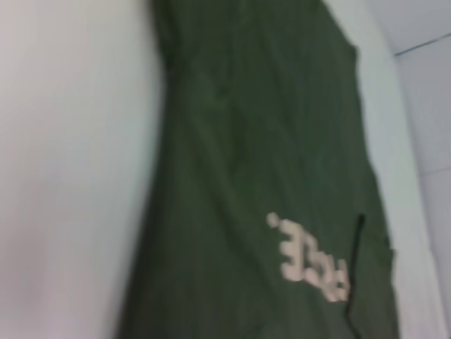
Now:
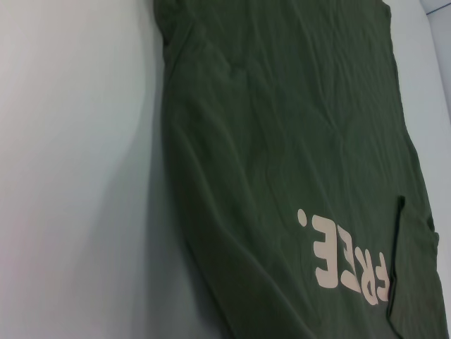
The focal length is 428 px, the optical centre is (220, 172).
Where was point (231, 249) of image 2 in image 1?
[214, 234]
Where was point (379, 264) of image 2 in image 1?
[341, 268]
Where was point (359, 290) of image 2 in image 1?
[320, 287]
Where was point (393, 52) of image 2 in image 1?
[359, 88]
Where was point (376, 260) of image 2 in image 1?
[337, 265]
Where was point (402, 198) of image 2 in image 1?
[363, 216]
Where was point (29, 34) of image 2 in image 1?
[70, 58]
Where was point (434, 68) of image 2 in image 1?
[399, 106]
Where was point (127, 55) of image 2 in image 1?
[139, 77]
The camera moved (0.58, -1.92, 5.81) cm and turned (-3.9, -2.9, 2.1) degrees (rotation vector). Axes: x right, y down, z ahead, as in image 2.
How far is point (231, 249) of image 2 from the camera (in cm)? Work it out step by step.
Match in image 1: (214, 234)
Lens distortion: small
Without the rotation = (214, 234) rotated by (3.9, 2.9, -2.1) degrees = (237, 204)
Parallax in y = 204 - 249 = -45 px
Pixels from centre = 204 - 172 = 32 px
Depth = (focal length · move down - pixels from centre · move ahead) / parallax = (428 · (-1.92) - 32 · 5.81) / (-45) = (-821.76 - 185.92) / (-45) = -1007.68 / (-45) = 22.4 cm
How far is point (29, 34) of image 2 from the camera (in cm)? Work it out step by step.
Match in image 1: (70, 58)
Lens distortion: small
Without the rotation = (70, 58) rotated by (3.9, 2.9, -2.1) degrees = (87, 34)
Parallax in x = 87 - 29 = 58 px
Pixels from centre = 87 - 220 = -133 px
Depth = (focal length · move right - pixels from centre · move ahead) / parallax = (428 · 0.58 - (-133) · 5.81) / 58 = (248.24 - (-772.73)) / 58 = 1020.97 / 58 = 17.6 cm
